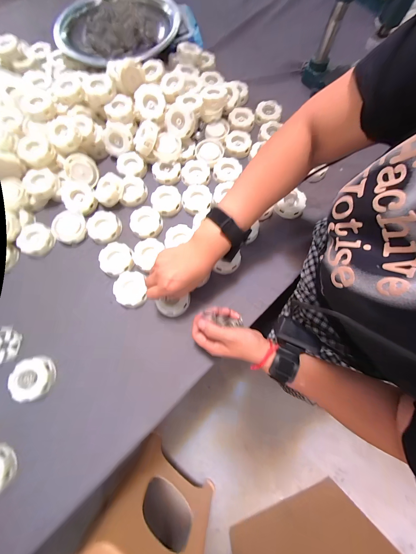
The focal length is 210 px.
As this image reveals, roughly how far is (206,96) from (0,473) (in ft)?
2.52

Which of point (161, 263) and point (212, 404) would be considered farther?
point (212, 404)

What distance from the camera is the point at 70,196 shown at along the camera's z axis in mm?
429

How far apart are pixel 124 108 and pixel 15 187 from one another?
28.3 centimetres

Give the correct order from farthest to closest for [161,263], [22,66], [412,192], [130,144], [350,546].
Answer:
1. [350,546]
2. [22,66]
3. [130,144]
4. [161,263]
5. [412,192]

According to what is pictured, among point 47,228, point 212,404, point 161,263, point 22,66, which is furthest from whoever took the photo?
point 212,404

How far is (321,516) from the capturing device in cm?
69.8

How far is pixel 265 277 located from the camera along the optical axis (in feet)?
1.36

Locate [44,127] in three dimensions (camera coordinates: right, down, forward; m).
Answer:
(-0.336, -0.308, 0.434)

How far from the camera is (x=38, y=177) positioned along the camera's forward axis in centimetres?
42.6

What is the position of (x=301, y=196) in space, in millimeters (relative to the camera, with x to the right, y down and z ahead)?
(191, -165, 432)

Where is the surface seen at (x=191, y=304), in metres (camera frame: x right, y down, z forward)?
(-0.031, 0.051, 0.388)

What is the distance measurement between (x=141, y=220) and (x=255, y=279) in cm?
25.8

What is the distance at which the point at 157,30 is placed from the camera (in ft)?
1.84

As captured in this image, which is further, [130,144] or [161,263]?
[130,144]

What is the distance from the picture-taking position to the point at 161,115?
1.490 feet

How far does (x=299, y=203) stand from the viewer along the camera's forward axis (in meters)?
0.43

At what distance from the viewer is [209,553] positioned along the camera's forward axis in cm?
74.8

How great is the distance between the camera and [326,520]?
0.69m

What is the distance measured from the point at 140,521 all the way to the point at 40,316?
598 millimetres

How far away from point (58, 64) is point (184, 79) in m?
0.37

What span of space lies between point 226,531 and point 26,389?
0.99 metres

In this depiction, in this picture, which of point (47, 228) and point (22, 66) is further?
point (22, 66)
